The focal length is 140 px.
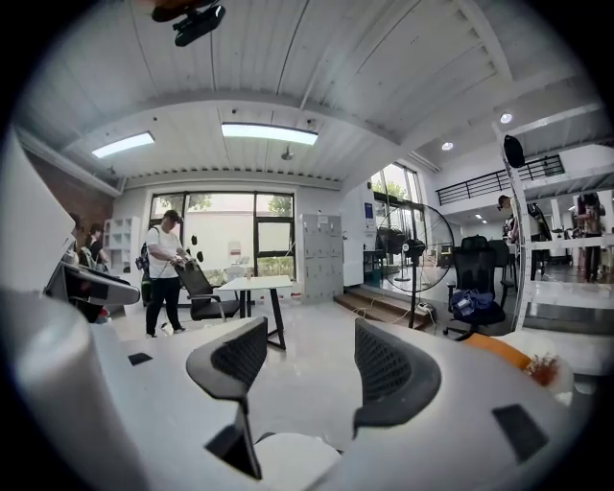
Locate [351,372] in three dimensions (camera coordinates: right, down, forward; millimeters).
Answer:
(348, 1174, 1067)

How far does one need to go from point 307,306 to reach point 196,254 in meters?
2.864

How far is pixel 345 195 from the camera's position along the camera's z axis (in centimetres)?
419.7

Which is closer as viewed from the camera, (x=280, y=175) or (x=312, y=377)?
(x=312, y=377)

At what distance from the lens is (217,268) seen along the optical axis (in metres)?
3.093

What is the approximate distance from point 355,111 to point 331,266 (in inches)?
116.76

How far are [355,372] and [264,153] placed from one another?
3600mm

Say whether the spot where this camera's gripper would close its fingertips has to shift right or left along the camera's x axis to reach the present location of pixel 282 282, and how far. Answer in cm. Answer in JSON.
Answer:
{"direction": "left", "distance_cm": 34.1}

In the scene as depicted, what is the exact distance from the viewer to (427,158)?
226.18 inches

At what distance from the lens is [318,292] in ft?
10.406

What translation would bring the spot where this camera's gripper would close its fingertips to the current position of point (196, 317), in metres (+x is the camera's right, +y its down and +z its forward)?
(-1.210, 0.706, 1.076)

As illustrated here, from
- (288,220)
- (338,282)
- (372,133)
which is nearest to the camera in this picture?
(372,133)

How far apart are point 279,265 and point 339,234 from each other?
1.714 m

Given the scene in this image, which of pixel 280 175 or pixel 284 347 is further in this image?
pixel 280 175

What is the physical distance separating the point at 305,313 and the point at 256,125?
10.037 feet

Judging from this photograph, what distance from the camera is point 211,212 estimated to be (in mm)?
3099

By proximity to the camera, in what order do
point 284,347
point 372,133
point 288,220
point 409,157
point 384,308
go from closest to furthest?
point 284,347
point 372,133
point 384,308
point 288,220
point 409,157

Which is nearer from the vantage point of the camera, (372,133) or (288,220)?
(372,133)

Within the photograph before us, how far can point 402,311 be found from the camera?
6.317 ft

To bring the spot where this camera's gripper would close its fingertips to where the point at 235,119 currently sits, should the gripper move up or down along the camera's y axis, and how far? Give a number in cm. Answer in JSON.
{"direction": "up", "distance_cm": 189.4}

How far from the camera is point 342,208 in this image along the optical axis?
419.9cm

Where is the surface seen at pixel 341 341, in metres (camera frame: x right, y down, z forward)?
(0.341, 1.209, 1.610)

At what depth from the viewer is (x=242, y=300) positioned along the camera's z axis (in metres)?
1.467

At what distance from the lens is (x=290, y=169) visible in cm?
324.6

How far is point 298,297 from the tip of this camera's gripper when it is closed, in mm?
3262

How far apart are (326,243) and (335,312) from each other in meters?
1.491

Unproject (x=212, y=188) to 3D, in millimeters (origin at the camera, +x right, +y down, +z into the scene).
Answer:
(-2463, -1376, 3023)
